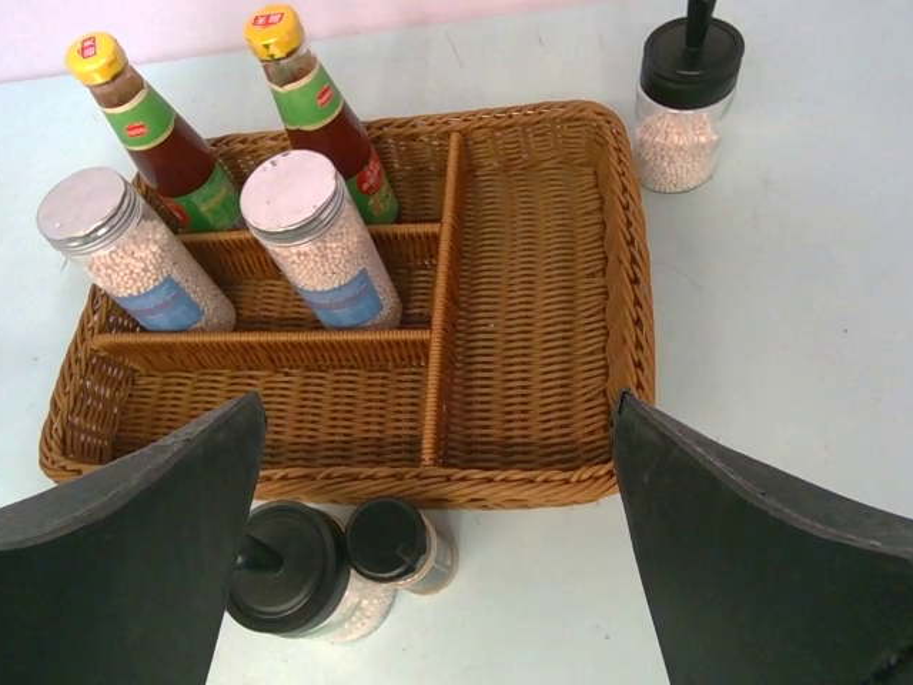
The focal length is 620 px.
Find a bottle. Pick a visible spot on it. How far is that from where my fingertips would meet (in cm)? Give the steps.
Where the fingertips would meet: at (434, 412), depth ≈ 14.9 cm
Bottle: at (173, 157), depth ≈ 42.5 cm
Forward = object depth - fingertip depth = 42.5 - 14.9 = 27.6 cm
Right of the fingertips ≈ -18.5 cm
Down from the fingertips ≈ -14.5 cm
Total distance = sqrt(forward^2 + right^2 + down^2) = sqrt(27.6^2 + (-18.5)^2 + (-14.5)^2) = 36.3 cm
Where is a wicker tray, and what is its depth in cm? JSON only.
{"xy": [442, 413], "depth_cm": 38.8}
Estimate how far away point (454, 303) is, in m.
0.43
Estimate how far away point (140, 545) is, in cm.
8.7
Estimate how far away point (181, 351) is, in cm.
44.4
